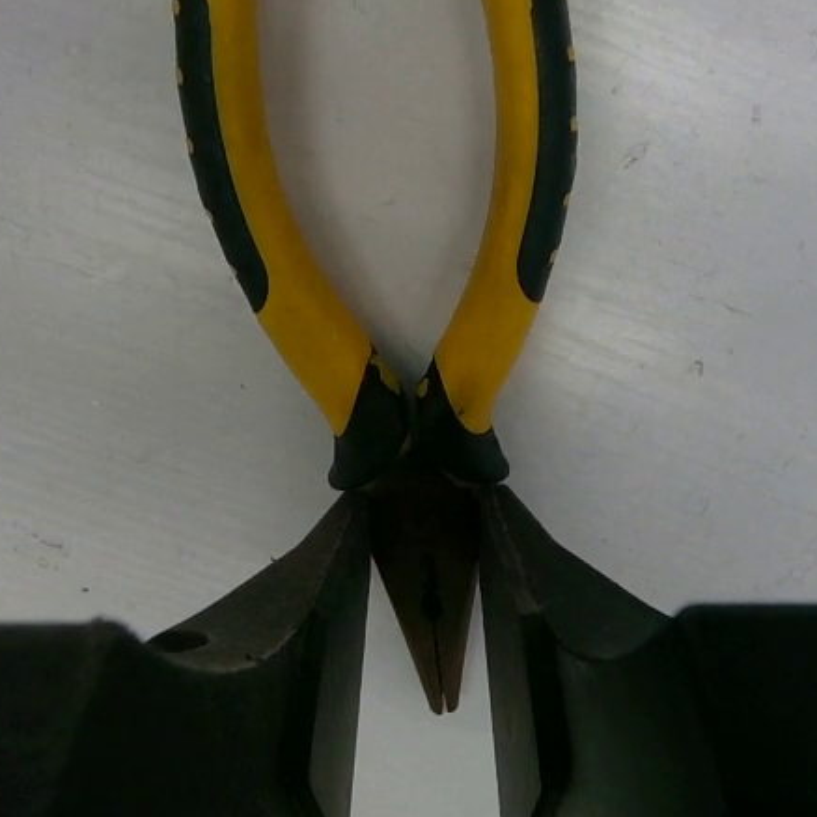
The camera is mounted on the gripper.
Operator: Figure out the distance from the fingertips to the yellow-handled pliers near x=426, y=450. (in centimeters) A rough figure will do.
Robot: The gap is 2 centimeters.
